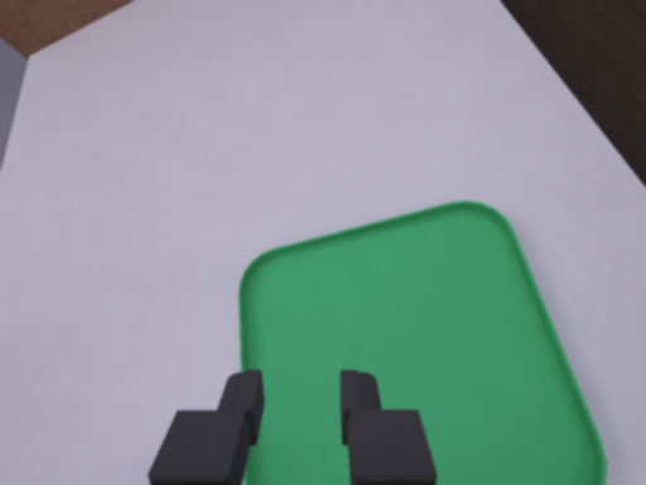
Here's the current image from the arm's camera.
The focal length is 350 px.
Question: Which one is less deep in the scene, the spot at pixel x=77, y=308 or the spot at pixel x=355, y=292?
Answer: the spot at pixel x=355, y=292

Question: I'm trying to figure out if the tray @ x=424, y=349 or the spot at pixel x=626, y=119 is closer to the camera. Which?
Answer: the tray @ x=424, y=349

Question: How far does the spot at pixel x=520, y=43 lie from the point of view of this shot?
Answer: approx. 0.46 m

Question: Which one's further back, the spot at pixel x=188, y=38 or the spot at pixel x=572, y=220?
Answer: the spot at pixel x=188, y=38

Question: Measure the tray @ x=424, y=349 to the spot at pixel x=626, y=119, straight line.
Answer: approx. 0.62 m

Question: Give me the depth of the spot at pixel x=473, y=27.
Answer: approx. 0.50 m

